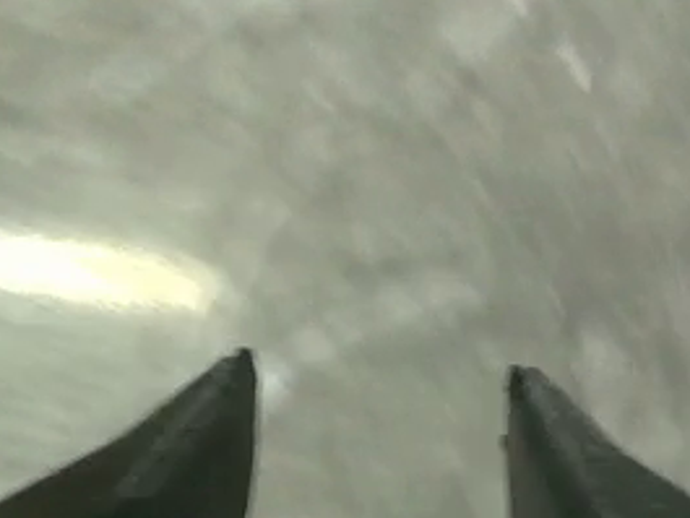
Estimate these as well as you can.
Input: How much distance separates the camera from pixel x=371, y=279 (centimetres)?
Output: 41 cm
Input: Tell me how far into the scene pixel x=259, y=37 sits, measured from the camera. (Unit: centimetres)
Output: 42 cm
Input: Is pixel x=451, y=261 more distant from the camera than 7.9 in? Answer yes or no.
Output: yes
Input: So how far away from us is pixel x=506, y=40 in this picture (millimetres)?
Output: 437 mm
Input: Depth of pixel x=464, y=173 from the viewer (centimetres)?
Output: 43 cm
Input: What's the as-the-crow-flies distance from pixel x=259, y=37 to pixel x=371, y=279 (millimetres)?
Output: 110 mm
